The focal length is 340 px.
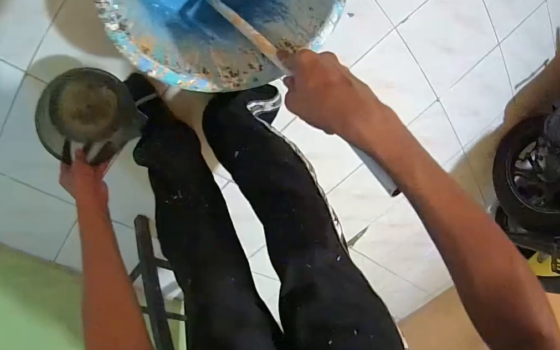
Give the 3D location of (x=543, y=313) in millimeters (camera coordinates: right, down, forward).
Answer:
(207, 95, 189)

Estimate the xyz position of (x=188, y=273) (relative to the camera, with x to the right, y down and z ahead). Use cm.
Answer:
(-11.8, 12.5, 41.6)

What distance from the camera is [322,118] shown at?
28.5 cm

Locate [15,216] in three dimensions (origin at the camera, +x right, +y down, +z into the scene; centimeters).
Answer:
(-74.7, 9.2, 75.2)

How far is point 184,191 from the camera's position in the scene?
514 mm

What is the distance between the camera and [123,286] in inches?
13.88

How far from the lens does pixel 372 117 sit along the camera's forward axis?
26.8 cm

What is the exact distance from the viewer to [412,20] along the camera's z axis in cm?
75.3

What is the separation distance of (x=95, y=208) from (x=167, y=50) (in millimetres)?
233

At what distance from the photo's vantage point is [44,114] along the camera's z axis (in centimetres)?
45.5

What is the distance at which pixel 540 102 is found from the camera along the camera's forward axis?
1172mm

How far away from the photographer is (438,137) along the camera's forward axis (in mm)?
1063

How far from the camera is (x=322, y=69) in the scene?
29.4cm
